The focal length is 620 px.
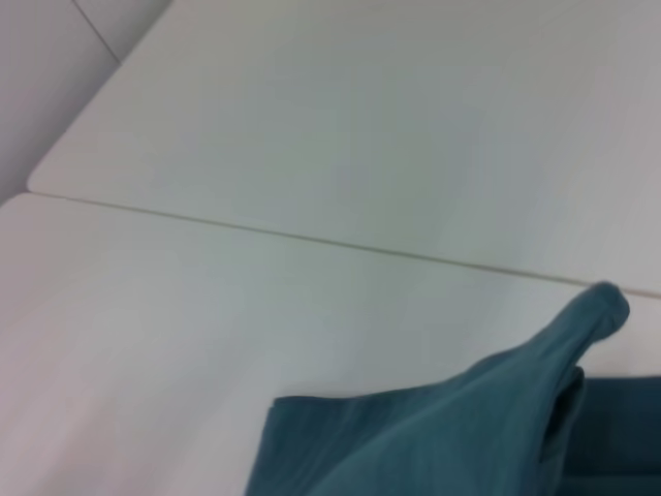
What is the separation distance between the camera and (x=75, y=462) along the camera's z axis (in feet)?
1.36

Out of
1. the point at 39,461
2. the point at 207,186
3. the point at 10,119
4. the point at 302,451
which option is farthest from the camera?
the point at 10,119

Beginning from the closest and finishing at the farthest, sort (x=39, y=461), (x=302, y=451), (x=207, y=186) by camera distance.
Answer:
(x=302, y=451)
(x=39, y=461)
(x=207, y=186)

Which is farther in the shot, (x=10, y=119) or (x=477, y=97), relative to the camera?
(x=10, y=119)

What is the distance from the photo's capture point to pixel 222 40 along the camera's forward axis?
69.1 centimetres

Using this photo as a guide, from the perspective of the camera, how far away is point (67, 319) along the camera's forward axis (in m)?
0.50

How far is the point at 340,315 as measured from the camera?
407 millimetres

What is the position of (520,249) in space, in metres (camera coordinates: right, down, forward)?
(0.113, 0.000, 0.387)

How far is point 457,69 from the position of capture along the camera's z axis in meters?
0.52

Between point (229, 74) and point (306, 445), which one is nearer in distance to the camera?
point (306, 445)

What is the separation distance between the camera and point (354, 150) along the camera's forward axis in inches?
19.74

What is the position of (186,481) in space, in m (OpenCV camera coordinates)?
(-0.090, 0.138, 0.375)

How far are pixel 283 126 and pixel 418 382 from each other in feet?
0.94

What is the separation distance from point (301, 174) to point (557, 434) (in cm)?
28.7

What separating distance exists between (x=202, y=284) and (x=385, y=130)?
188 millimetres

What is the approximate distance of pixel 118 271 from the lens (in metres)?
0.52

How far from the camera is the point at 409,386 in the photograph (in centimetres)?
35.7

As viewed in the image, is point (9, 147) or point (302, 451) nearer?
point (302, 451)

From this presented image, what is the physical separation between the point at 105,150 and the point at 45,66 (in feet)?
0.56

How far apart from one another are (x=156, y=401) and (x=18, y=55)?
1.576 ft

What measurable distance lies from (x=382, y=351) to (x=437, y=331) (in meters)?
0.04

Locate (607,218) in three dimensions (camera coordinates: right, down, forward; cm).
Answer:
(16.2, -1.8, 37.8)

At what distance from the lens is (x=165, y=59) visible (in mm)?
714
